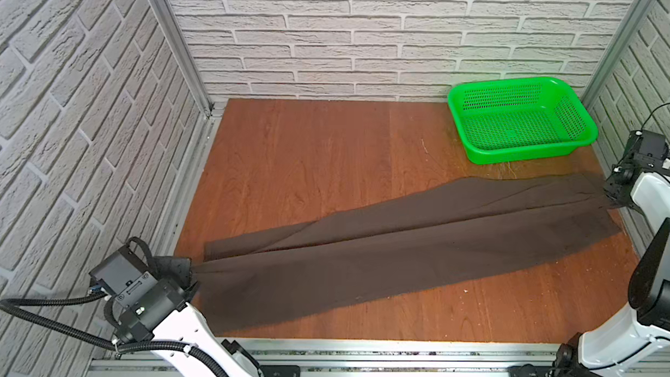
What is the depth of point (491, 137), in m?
1.167
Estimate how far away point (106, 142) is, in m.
0.803
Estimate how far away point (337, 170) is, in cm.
108.7
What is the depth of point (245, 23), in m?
1.062
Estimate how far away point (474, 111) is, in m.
1.212
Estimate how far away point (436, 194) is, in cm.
105.0
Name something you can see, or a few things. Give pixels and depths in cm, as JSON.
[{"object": "green plastic basket", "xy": [495, 120], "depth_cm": 121.6}]
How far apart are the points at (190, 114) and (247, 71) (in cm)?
21.8
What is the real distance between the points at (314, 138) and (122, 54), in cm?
51.2
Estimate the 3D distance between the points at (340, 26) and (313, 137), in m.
0.326
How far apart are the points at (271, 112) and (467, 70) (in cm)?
61.5
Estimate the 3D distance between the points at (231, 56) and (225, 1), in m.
0.177
